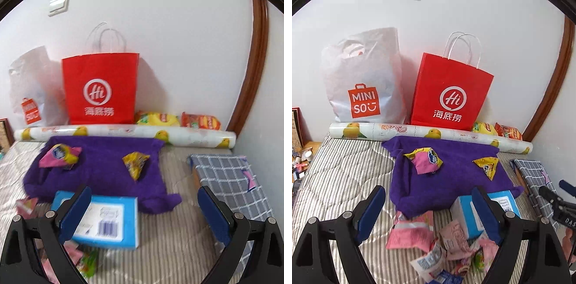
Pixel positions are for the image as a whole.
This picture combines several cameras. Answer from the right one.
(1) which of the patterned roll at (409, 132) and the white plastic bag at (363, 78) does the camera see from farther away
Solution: the patterned roll
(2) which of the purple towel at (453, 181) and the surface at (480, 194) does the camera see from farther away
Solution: the purple towel at (453, 181)
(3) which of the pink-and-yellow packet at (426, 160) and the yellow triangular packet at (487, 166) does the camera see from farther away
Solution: the yellow triangular packet
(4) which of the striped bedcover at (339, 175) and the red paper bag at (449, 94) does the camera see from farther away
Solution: the red paper bag
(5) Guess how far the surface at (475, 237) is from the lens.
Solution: 0.189 m
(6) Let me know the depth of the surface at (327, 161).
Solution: 0.276 m
